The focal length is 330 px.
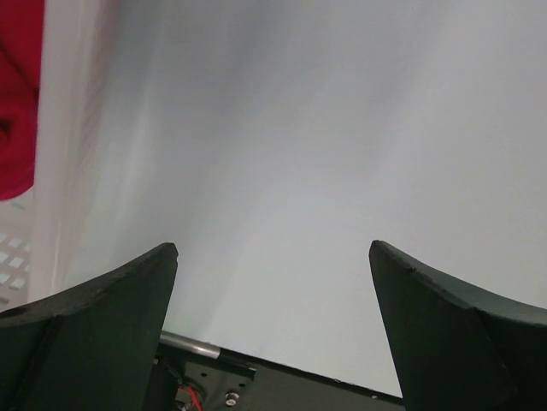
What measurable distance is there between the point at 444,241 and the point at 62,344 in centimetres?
25.6

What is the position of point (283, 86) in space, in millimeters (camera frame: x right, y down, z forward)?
(4, -74, 203)

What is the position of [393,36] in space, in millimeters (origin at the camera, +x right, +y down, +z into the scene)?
(66, -97, 188)

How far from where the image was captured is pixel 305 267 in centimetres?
27.3

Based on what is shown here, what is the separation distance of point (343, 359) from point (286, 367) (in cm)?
5.8

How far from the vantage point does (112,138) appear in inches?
8.69

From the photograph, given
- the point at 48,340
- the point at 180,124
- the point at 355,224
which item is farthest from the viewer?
the point at 355,224

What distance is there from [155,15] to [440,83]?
17.0 cm

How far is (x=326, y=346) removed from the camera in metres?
0.321

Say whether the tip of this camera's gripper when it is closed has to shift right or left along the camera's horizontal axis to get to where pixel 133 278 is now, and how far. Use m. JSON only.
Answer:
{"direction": "left", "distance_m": 0.043}

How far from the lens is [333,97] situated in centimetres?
20.5

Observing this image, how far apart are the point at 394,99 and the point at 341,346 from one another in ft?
0.757

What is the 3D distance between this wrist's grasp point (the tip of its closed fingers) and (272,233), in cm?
10.7

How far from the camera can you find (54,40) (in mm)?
96

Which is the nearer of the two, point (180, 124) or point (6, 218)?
point (180, 124)

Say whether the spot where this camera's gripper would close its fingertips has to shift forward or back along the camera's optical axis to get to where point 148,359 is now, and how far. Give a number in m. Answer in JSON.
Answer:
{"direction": "back", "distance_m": 0.034}

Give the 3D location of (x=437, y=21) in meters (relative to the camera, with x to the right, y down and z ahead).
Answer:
(0.089, -0.104, 0.184)

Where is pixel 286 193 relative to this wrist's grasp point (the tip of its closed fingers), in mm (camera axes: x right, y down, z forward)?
(9, -28, 89)

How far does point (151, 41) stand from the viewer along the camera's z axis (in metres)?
0.191

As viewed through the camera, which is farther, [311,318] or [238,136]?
[311,318]

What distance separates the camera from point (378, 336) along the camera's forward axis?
0.313m

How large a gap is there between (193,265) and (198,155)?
97mm

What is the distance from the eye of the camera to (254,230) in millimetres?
256

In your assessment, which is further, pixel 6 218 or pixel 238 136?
pixel 6 218

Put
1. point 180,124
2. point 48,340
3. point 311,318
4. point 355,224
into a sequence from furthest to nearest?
point 311,318 > point 355,224 > point 180,124 > point 48,340

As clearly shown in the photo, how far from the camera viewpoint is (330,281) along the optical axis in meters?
0.280

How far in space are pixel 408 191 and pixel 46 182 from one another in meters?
0.212
